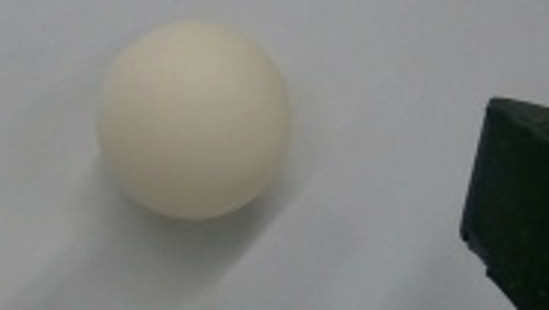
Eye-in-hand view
Distance, the spot at x=183, y=266 to the small white ball @ x=192, y=117? [inches] Leave out the unit.
1.3
What's the camera depth reading for the small white ball @ x=192, y=117? [inches] Leave out the unit.
5.1
What depth does the camera see the spot at x=183, y=266 at? [inches] Leave out the unit.
5.4
